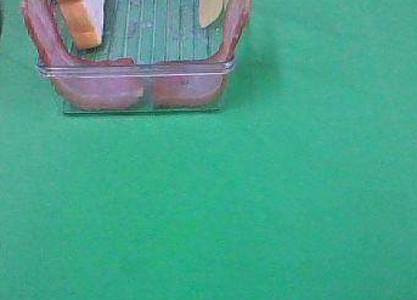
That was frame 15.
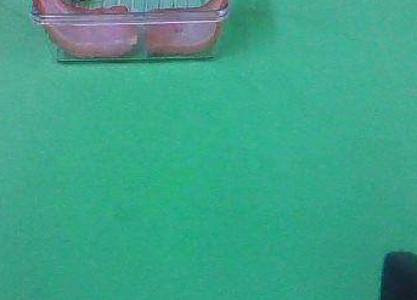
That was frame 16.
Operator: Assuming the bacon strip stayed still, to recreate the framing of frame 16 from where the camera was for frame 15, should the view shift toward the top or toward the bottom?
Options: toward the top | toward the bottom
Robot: toward the bottom
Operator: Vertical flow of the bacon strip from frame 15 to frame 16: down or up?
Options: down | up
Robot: up
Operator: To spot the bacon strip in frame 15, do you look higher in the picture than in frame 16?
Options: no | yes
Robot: no
